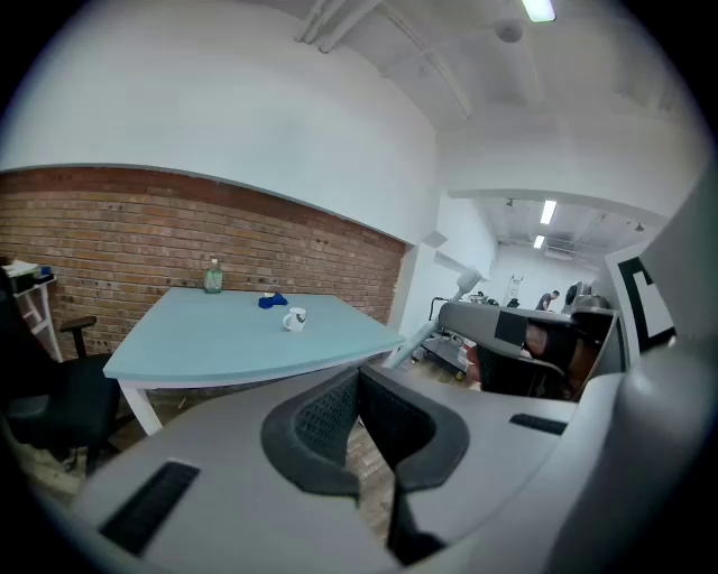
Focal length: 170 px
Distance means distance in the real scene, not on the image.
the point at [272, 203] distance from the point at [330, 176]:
0.46 meters.
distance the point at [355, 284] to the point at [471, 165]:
1.98 meters.
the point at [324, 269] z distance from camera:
1.45 meters.
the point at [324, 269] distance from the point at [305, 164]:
0.83 meters.
